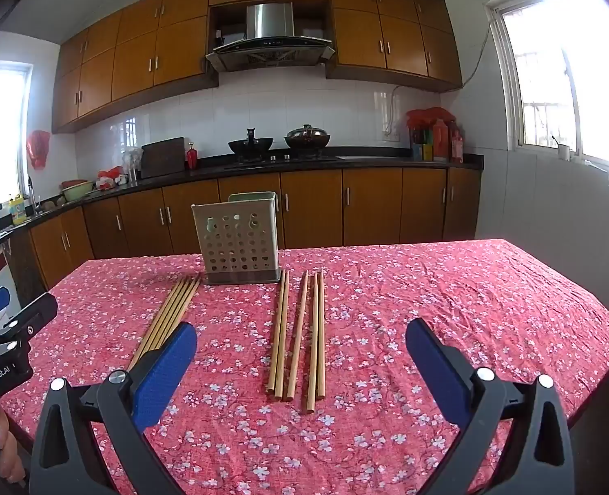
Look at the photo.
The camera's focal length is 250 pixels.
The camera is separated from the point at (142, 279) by 0.4m.
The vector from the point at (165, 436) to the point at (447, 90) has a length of 2.7m.
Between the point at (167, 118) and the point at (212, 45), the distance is 0.7m.
